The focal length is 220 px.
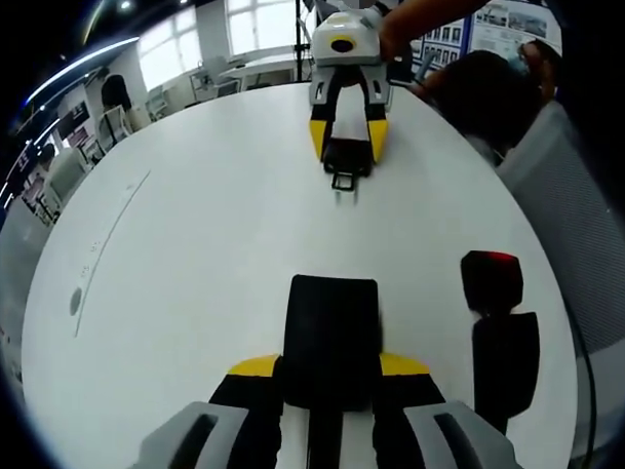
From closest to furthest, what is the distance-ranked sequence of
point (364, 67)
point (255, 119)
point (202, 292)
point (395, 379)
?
point (395, 379) → point (202, 292) → point (364, 67) → point (255, 119)

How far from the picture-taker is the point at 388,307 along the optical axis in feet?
0.449

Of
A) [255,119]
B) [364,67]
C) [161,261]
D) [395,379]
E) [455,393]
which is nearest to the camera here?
[395,379]

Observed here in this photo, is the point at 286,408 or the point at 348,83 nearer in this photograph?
the point at 286,408

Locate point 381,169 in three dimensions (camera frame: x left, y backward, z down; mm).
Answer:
(-77, -232, -75)

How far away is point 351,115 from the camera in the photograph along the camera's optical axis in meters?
0.341

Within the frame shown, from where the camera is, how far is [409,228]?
177mm

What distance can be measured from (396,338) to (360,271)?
5.6cm

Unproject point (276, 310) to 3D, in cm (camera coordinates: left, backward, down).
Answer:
(2.5, -14.2, 5.2)

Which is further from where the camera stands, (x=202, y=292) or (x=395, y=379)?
(x=202, y=292)

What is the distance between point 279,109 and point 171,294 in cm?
38.7

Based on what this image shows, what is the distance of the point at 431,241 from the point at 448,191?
0.278 ft

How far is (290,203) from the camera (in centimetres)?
20.5

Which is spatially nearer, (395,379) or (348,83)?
(395,379)

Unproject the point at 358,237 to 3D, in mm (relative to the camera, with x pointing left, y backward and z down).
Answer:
(-38, -175, 2)

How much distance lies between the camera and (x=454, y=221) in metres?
0.180

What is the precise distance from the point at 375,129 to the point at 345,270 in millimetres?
157

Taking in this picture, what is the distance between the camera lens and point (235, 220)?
19.8 cm

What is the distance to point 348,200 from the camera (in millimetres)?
203

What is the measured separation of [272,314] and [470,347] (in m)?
0.146

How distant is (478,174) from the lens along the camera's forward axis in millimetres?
228

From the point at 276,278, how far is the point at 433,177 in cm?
20.8

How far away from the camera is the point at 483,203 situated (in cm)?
19.4
